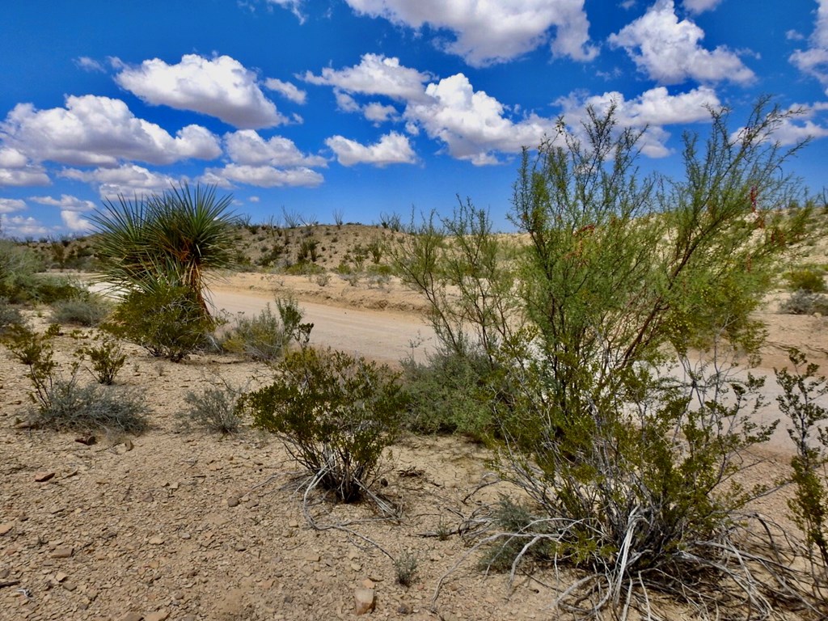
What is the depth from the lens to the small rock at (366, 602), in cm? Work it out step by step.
Edge pixels: (361, 587), (361, 614)
Physical span parallel to the image plane ~ 16.2 cm
Span in the image = 614 - 587 = 27 px
Focal length ~ 520 px
Depth = focal length * physical span / span in the image = 520 * 16.2 / 27 = 312.0 cm
